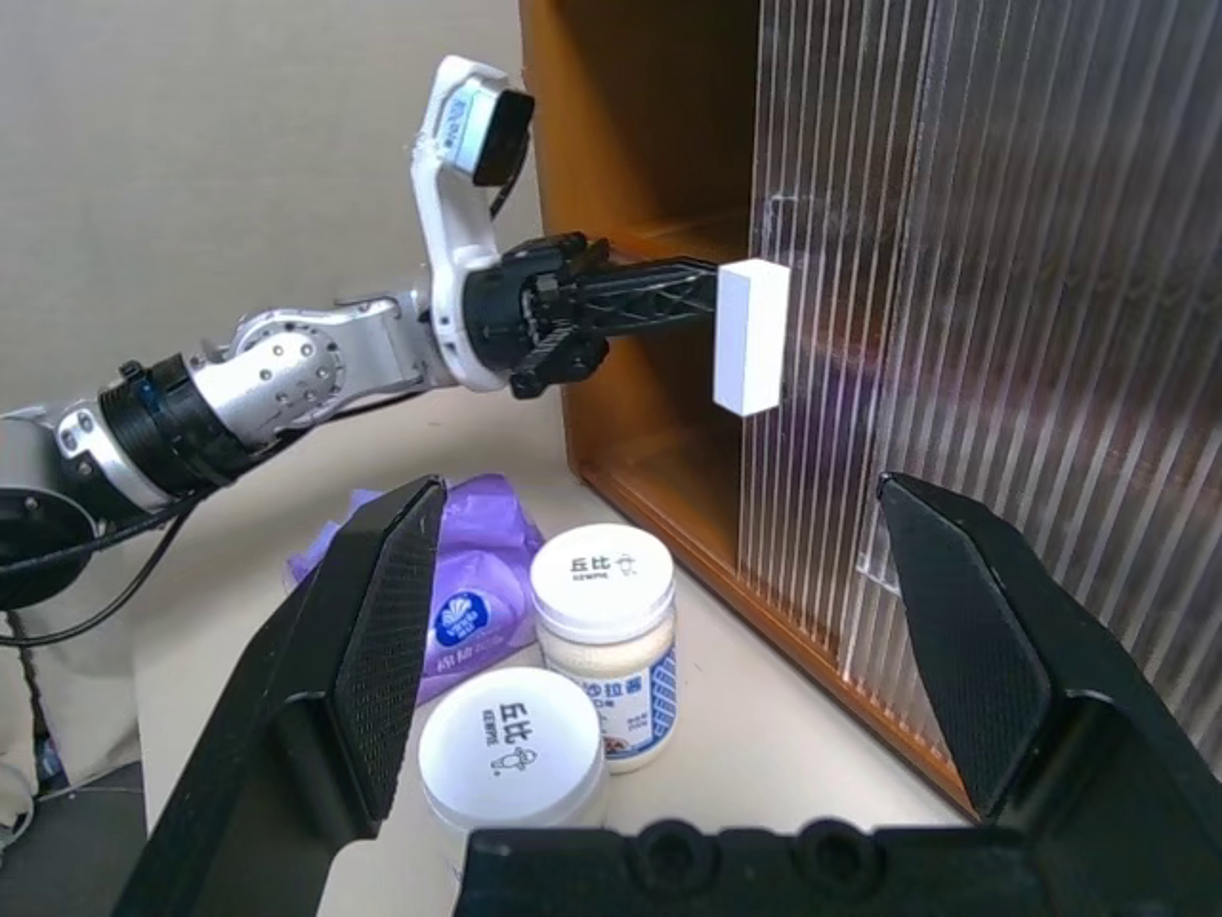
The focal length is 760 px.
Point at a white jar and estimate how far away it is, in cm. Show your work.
Pixel: (600, 577)
Edges: (544, 651), (673, 646)
Apparent size = √((673 − 544)² + (651 − 646)²) = 129 px
Physical size ≈ 4.5 cm
Distance from the camera = focal length × physical size ÷ apparent size = 760 × 4.5 ÷ 129 = 26.5 cm
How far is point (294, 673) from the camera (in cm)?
6.9
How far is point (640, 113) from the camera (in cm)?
35.8
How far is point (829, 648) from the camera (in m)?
0.298
